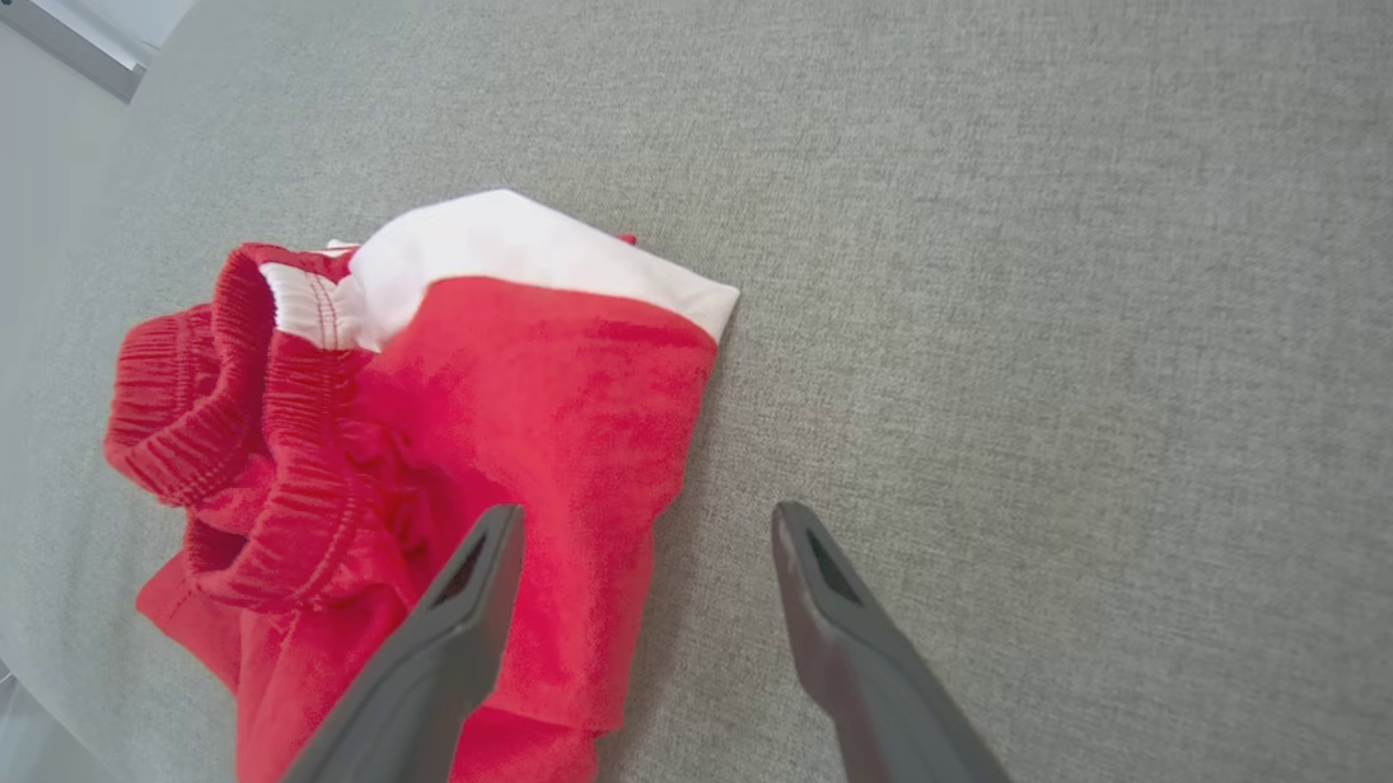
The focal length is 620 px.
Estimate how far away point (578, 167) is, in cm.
19.2
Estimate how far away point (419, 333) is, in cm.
14.7
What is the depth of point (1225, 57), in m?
0.130
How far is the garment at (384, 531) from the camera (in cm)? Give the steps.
Actual span ≈ 13.6 cm
Opposite edges: (106, 455), (644, 602)
Span in pixels = √((644 - 106)² + (602 - 455)²) = 558 px
Depth = focal length · actual span / span in pixels = 620 · 13.6 / 558 = 15.1 cm
